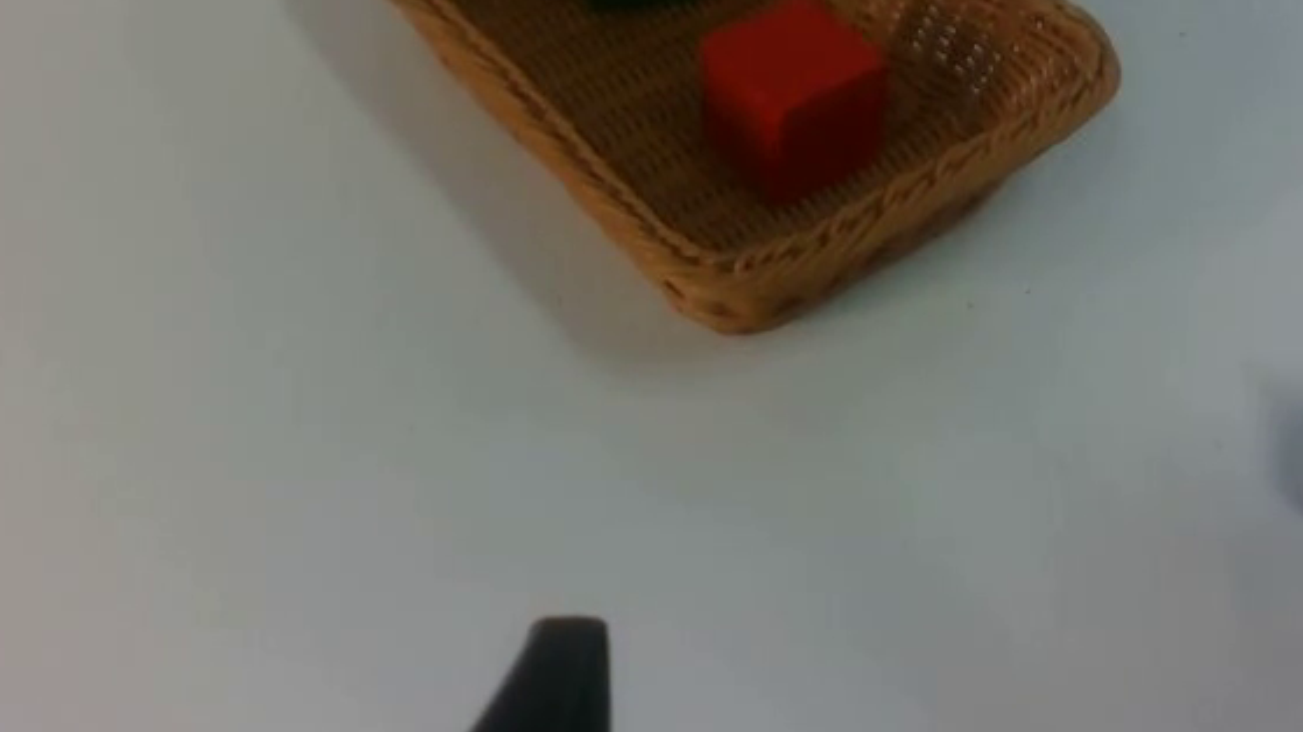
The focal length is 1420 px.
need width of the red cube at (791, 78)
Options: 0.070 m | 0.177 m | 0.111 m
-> 0.070 m
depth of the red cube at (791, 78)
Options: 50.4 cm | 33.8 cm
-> 50.4 cm
